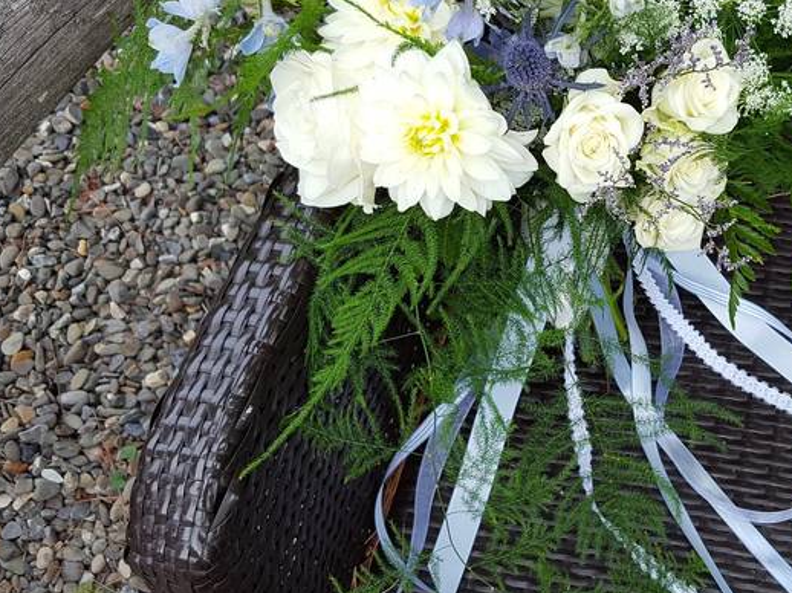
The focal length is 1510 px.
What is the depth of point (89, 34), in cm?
93.9
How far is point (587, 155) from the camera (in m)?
0.77
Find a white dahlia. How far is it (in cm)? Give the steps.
Position in the image: (438, 136)
Edge pixels: (375, 75), (506, 199)
Size in the image = sqrt((506 - 375)**2 + (199 - 75)**2) = 180 px
Real size ~ 9.0 cm
Distance = focal length * real size / size in the image = 1510 * 9.0 / 180 = 75.5 cm
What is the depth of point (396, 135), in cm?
75.1
